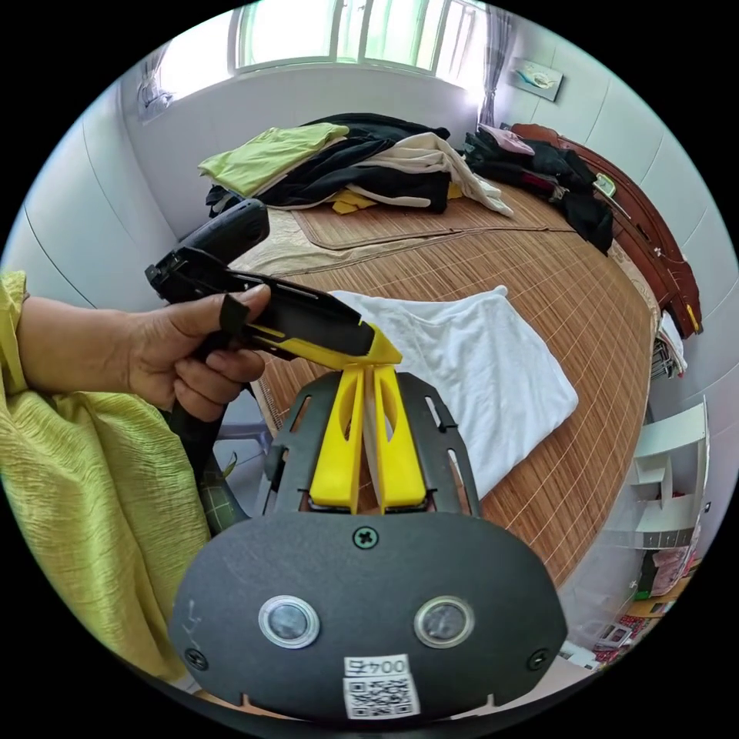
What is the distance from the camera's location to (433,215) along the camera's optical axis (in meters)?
0.492

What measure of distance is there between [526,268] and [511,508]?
22.78 inches

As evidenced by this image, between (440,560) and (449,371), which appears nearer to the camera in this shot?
(440,560)

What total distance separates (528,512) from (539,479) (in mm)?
58

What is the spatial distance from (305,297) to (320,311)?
0.46 inches

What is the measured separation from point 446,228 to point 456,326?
1.142 ft

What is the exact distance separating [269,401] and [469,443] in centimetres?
27.4

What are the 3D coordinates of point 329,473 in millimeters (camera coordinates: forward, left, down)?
(65, 14, 32)

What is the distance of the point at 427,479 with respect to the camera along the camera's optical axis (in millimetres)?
64

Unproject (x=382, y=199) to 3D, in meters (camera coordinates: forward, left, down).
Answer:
(0.451, -0.030, -0.456)

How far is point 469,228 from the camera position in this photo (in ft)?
1.606

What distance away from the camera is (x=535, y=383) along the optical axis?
1.039ft

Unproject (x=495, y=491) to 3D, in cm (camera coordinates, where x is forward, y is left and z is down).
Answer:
(25.9, -18.3, 17.1)

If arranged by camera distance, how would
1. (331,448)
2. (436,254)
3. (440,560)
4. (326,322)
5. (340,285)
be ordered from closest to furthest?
(440,560)
(331,448)
(326,322)
(340,285)
(436,254)

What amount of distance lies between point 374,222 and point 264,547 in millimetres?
585

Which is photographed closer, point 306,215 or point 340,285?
point 340,285

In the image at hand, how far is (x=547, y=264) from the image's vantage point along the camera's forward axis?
49.2 centimetres

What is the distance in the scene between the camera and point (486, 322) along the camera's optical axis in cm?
33.3

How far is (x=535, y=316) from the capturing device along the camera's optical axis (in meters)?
0.394

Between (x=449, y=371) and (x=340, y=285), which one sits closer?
(x=449, y=371)

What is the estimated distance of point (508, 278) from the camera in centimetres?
42.7

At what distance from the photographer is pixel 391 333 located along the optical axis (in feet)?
1.024

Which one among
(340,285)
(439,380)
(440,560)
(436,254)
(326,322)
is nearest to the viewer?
(440,560)
